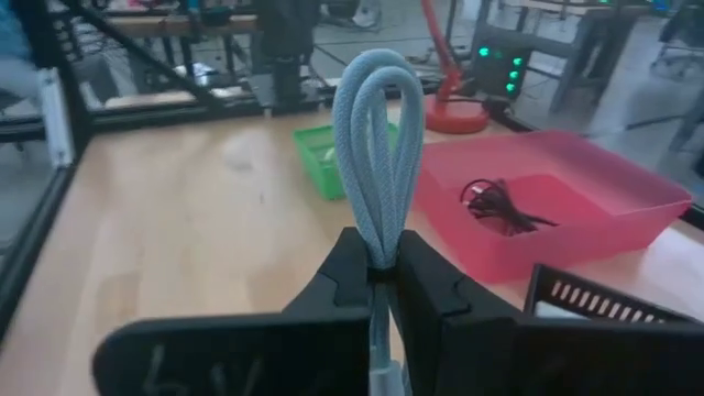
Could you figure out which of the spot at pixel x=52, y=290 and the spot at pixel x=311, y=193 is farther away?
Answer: The spot at pixel x=311, y=193
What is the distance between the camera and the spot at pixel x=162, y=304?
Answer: 12.4 in
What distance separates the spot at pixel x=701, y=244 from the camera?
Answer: 15.9 in
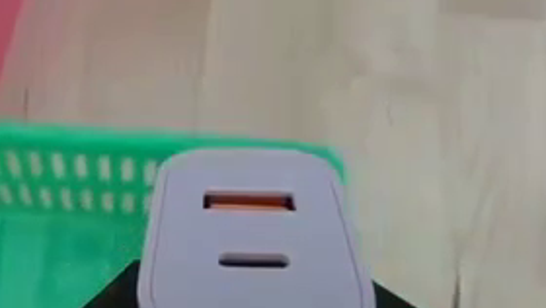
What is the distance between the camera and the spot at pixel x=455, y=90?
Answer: 10.6 in
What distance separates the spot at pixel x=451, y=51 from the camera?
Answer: 10.8 in
